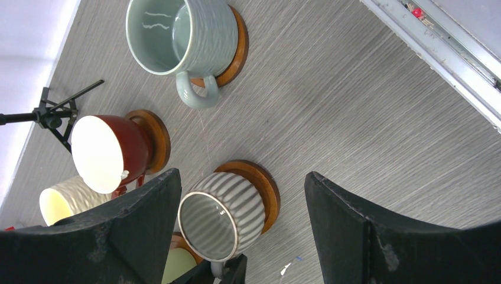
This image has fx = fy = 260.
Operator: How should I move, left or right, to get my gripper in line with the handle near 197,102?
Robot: My answer: left.
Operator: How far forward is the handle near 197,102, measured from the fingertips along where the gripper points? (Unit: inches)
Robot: 5.2 inches more.
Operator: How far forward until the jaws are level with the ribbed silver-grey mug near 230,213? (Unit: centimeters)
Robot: Estimated 3.6 centimeters.
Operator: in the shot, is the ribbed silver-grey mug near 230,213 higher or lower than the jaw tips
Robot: The ribbed silver-grey mug near 230,213 is lower in the shot.
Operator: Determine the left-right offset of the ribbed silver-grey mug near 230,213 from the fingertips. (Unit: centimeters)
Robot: From here, 1.4 centimeters to the left.
